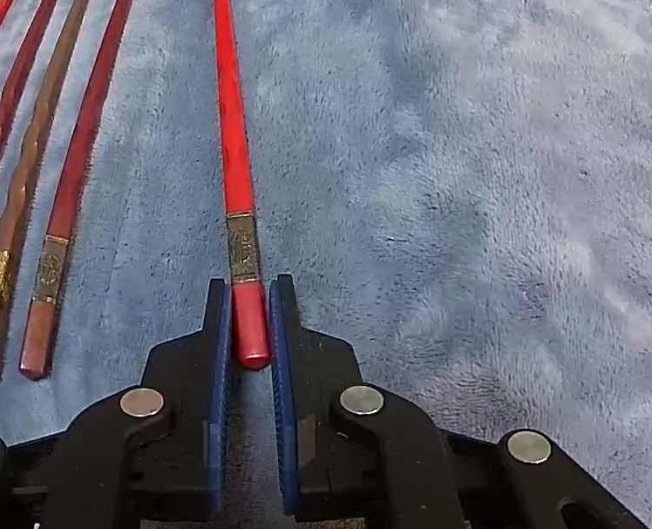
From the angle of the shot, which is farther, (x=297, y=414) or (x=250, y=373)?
(x=250, y=373)

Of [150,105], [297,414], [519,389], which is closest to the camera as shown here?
[297,414]

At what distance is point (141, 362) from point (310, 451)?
0.212ft

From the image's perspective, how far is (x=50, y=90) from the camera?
16.5cm

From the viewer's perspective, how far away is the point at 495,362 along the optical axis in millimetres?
117

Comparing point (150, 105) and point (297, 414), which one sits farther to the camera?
point (150, 105)

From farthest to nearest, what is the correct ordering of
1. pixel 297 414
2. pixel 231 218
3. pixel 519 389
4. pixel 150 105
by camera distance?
pixel 150 105 → pixel 231 218 → pixel 519 389 → pixel 297 414

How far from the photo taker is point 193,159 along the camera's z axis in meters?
0.150

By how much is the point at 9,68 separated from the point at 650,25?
25.5cm

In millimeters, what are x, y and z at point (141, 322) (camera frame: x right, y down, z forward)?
(-45, 15, 129)

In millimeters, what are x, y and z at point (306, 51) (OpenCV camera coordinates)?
(-6, -69, 166)

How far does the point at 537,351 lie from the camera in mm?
117

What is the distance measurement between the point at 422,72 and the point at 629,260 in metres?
0.084

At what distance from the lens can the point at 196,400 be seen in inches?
3.24

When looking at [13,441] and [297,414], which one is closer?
[297,414]

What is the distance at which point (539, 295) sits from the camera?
0.123 meters

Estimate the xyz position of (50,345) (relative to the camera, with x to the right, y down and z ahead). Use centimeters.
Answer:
(-6.9, 2.3, 12.5)

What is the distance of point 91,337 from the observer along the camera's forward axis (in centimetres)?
12.8

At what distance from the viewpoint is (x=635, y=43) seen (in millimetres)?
159

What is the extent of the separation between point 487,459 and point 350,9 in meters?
0.154

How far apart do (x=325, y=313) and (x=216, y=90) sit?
8.3 centimetres

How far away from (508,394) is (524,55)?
0.108m

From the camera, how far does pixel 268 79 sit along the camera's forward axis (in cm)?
16.2
